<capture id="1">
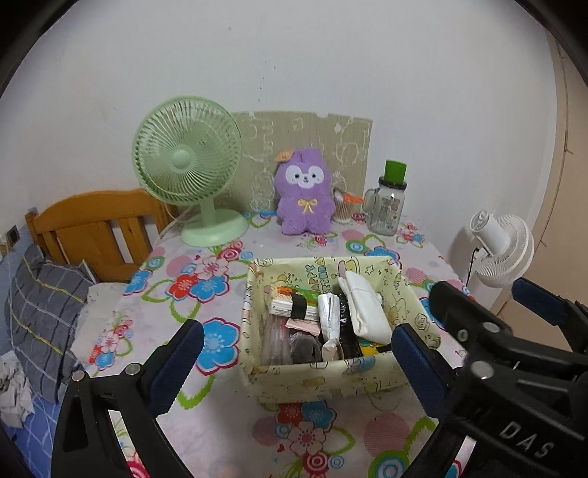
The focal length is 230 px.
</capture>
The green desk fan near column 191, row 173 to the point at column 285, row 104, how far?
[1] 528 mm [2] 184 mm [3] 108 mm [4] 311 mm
4

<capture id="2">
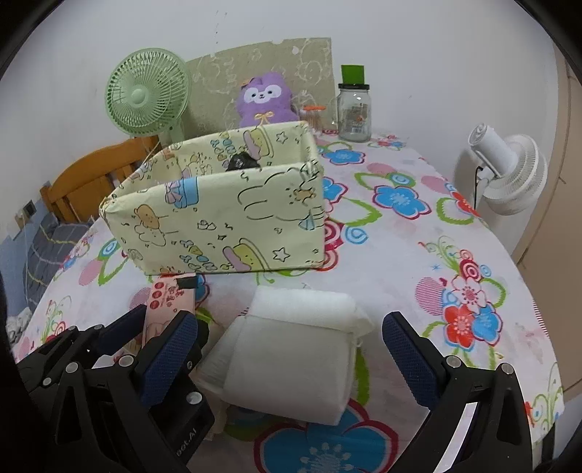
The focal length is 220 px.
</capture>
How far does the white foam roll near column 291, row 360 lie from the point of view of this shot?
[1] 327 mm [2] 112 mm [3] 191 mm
2

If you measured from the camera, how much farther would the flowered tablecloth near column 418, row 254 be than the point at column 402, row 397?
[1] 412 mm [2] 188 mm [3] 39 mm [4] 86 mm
4

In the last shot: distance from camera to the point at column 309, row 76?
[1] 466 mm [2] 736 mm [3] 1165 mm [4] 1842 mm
1

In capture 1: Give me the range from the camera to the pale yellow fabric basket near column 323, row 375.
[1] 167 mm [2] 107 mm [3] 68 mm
1

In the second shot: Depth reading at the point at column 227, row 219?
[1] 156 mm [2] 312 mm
1

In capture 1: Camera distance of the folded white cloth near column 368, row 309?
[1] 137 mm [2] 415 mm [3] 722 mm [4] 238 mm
4

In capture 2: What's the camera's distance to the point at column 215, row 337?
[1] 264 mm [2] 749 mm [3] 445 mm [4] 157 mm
4

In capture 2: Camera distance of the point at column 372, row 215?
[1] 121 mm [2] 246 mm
2

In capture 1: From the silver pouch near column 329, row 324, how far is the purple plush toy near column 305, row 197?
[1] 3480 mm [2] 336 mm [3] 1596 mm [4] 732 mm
2

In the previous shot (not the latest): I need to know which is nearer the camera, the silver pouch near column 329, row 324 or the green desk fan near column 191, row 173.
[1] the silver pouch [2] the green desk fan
1

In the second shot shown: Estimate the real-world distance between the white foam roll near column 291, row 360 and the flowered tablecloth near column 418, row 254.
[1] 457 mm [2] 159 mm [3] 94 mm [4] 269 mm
2

